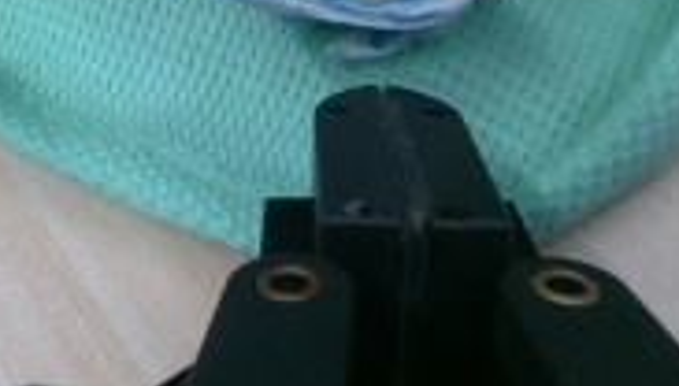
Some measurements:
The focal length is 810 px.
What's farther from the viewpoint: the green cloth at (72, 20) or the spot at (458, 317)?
The green cloth at (72, 20) is farther.
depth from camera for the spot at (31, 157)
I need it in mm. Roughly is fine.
Somewhere near 130 millimetres.
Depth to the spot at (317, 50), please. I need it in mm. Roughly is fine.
The depth is 121 millimetres.
